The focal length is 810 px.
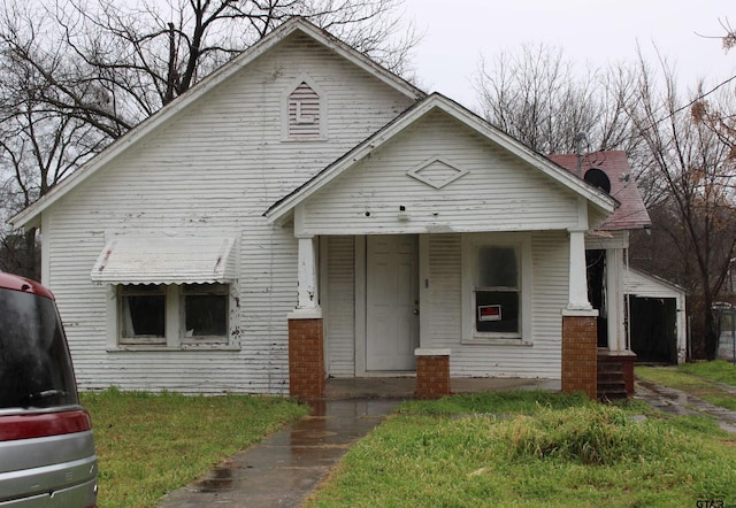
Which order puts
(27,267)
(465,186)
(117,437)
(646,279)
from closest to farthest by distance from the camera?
(117,437) → (465,186) → (646,279) → (27,267)

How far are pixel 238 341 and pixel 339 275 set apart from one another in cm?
206

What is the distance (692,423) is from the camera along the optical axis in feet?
34.1

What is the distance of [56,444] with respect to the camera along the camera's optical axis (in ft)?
13.3

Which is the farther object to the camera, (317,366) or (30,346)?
(317,366)

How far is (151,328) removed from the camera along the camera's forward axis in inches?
540

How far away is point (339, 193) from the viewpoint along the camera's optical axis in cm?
1205

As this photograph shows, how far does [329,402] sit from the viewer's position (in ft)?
38.9

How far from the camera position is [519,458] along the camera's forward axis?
23.9 feet

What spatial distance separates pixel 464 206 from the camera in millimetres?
11828

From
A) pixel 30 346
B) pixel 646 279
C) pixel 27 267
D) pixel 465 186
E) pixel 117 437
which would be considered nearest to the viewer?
pixel 30 346

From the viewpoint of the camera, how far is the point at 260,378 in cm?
1345

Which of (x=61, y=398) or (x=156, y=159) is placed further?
(x=156, y=159)

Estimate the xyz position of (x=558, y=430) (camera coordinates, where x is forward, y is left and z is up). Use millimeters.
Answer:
(7613, -1787, -1657)

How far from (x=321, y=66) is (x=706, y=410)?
8.42m

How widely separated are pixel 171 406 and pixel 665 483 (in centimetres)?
772

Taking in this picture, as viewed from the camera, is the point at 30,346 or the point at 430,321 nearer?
the point at 30,346

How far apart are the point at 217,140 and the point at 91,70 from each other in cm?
1293

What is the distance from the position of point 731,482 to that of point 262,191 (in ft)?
29.9

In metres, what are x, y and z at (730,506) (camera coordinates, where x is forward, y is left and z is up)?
(5.77, -2.58, -1.80)

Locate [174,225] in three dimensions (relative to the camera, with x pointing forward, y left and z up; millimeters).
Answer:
(13594, 3248, 472)

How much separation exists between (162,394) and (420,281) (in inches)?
183

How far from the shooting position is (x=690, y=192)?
28.9m
